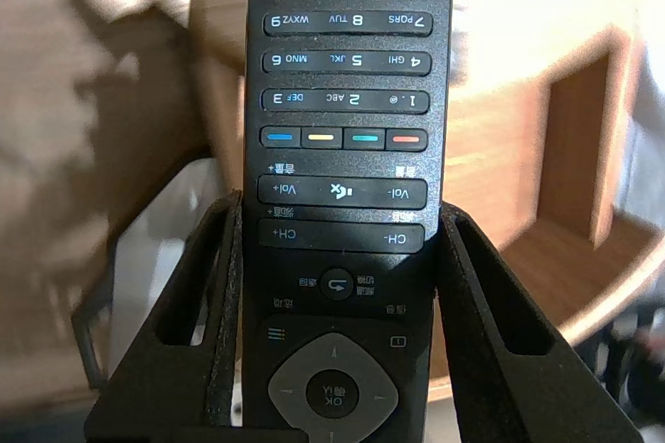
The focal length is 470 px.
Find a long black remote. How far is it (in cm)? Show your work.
Location: (304, 328)
Opposite edges: (243, 211), (438, 218)
Span in the image = sqrt((438 - 243)**2 + (218 - 211)**2) = 195 px
True span ~ 4.1 cm
Distance = focal length * true span / span in the image = 470 * 4.1 / 195 = 9.9 cm
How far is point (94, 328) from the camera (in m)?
0.664
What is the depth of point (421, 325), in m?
0.096
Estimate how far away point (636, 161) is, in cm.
57.5
